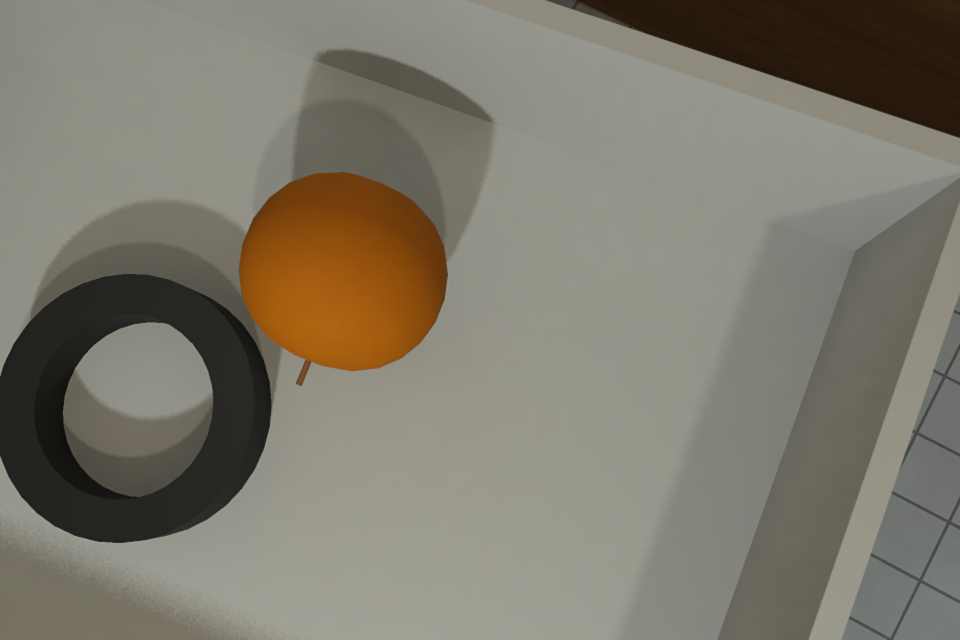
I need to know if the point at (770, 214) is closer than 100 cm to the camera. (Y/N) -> Y
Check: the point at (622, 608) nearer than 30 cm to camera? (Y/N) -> N
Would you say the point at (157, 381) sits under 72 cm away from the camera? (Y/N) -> Y
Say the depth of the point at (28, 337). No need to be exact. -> around 41 cm
